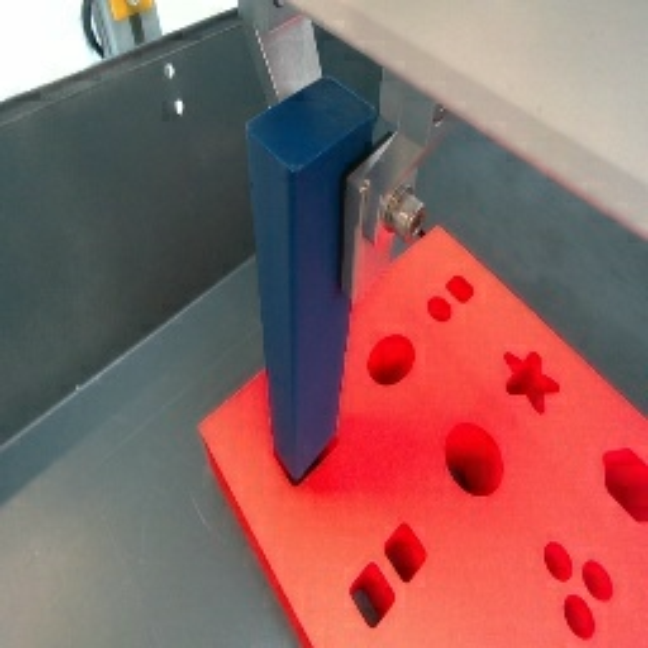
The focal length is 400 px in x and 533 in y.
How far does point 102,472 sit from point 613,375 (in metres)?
0.392

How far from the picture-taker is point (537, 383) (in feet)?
0.898

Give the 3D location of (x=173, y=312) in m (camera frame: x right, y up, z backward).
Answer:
(-0.124, 0.007, -0.340)

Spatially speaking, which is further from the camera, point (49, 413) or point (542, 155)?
point (49, 413)

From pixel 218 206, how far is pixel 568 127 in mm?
306

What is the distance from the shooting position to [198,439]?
0.290 m

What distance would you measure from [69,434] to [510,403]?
0.309 metres

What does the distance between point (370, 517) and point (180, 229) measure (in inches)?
8.77

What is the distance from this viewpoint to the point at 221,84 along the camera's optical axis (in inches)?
12.07

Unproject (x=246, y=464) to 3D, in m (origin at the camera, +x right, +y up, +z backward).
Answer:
(-0.041, -0.062, -0.231)

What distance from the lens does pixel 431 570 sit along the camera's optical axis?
0.208 m

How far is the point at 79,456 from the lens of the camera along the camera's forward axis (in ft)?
0.916

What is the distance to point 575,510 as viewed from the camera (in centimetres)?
22.6

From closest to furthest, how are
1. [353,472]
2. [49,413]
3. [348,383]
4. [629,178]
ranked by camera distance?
[629,178] → [353,472] → [348,383] → [49,413]

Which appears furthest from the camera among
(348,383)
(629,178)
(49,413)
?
(49,413)

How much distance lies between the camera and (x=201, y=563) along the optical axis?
0.251 meters

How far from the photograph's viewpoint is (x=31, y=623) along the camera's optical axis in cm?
23.1

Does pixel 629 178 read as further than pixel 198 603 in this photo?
No

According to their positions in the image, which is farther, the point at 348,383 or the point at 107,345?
the point at 107,345

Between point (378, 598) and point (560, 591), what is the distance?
0.095 m

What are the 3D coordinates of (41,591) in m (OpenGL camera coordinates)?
(-0.168, -0.122, -0.239)

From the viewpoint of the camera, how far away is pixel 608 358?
315mm

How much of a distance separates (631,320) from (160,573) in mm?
370
